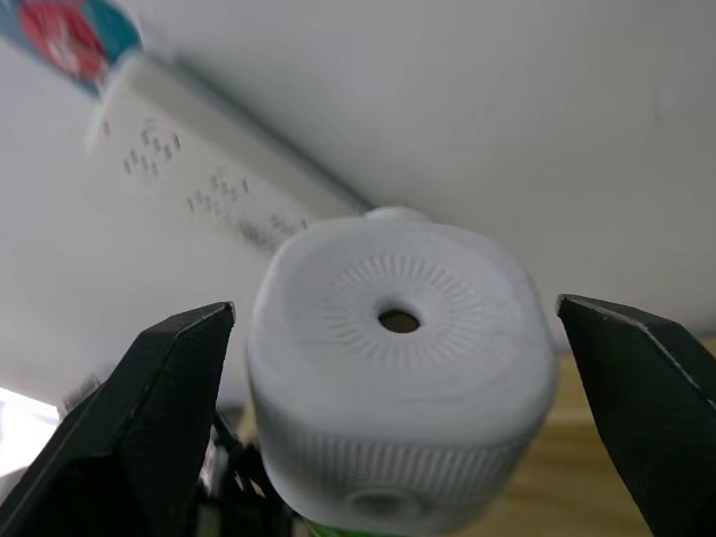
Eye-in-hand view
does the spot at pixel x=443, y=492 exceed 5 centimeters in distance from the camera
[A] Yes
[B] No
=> A
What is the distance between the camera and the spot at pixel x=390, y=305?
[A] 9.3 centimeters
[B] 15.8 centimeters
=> A
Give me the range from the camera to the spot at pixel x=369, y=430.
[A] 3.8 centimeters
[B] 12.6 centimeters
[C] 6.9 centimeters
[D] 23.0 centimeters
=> C
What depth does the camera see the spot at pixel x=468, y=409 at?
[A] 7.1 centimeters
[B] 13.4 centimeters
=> A
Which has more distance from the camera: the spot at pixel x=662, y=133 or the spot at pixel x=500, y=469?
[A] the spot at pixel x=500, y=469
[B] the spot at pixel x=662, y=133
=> B
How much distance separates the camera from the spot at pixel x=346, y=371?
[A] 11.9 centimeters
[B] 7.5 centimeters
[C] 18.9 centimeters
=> B
